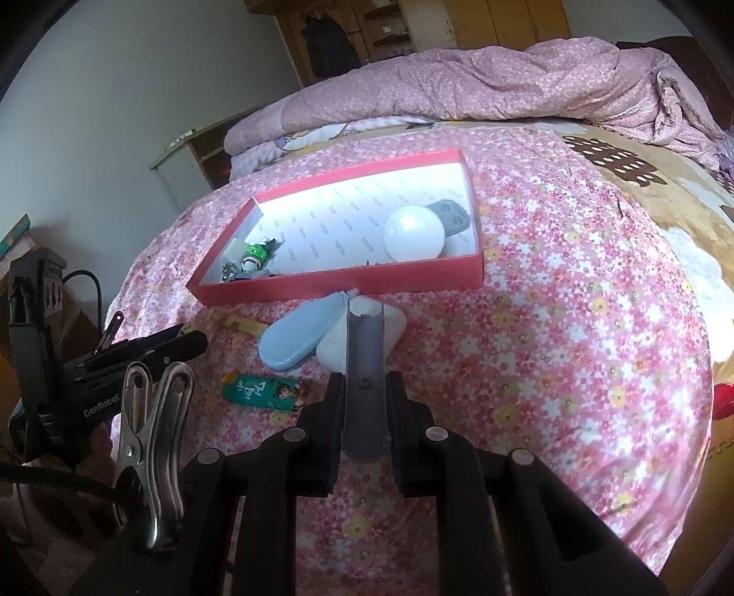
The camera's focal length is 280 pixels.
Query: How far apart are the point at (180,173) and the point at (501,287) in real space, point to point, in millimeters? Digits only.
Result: 1738
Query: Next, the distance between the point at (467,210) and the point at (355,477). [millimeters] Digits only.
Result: 241
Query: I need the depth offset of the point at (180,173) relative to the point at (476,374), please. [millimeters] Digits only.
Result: 1069
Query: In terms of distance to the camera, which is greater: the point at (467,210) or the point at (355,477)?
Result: point at (467,210)
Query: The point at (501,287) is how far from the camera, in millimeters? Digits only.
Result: 192
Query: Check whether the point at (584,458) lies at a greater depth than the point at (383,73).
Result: no
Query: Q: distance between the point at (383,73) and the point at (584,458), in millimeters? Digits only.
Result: 945
